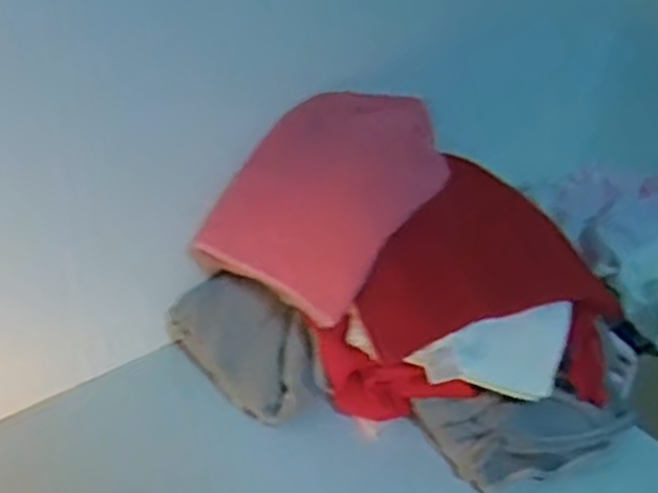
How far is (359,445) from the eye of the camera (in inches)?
28.67

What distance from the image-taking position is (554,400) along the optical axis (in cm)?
71.8

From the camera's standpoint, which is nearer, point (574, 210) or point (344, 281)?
point (344, 281)

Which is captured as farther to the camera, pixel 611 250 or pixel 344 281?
pixel 611 250

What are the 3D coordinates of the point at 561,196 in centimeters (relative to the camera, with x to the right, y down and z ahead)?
(29.8, -6.4, 103.6)

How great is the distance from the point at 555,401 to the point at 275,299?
0.272 m

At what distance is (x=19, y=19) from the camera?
0.915 metres

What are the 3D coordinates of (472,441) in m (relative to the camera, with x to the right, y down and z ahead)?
(0.128, 0.173, 0.722)

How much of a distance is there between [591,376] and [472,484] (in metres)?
0.151

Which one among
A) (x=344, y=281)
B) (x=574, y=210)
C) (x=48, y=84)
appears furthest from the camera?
(x=574, y=210)

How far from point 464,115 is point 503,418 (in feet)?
1.709

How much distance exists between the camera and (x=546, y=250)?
75.1 cm

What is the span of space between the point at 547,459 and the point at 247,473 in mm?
262

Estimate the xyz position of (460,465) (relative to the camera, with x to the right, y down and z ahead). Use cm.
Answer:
(11.5, 19.2, 71.1)

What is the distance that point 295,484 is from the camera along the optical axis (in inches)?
27.64

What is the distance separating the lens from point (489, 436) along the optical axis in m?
0.713

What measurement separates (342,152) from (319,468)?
0.284 meters

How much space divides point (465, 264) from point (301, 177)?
167 millimetres

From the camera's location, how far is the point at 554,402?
2.358 ft

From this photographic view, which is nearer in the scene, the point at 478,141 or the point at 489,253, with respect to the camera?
the point at 489,253

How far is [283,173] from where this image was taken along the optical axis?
0.740 meters

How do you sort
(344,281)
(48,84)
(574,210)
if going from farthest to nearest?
1. (574,210)
2. (48,84)
3. (344,281)

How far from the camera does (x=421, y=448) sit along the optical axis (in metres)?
0.727
